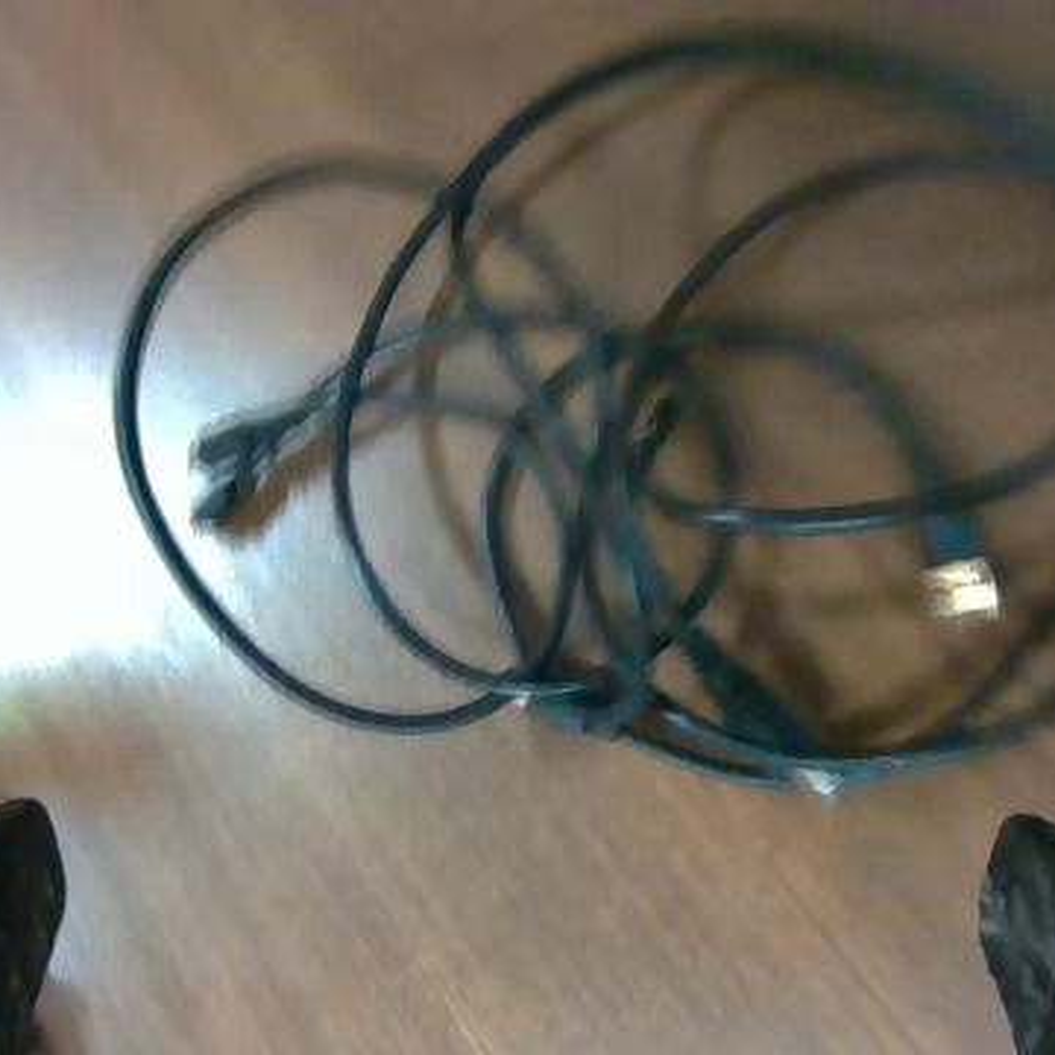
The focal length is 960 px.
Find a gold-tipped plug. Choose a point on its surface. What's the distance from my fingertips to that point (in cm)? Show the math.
Where the fingertips would meet: pixel (529, 872), depth: about 9.5 cm
Gold-tipped plug: pixel (959, 584), depth: about 24.7 cm
Forward = object depth - fingertip depth = 24.7 - 9.5 = 15.2 cm
Right of the fingertips: about 11.2 cm
Down from the fingertips: about -1.9 cm
Distance = sqrt(forward^2 + right^2 + down^2) = sqrt(15.2^2 + 11.2^2 + (-1.9)^2) = 19.0 cm
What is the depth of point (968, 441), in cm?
25.3
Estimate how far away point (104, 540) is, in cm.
36.6
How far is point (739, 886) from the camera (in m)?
0.256
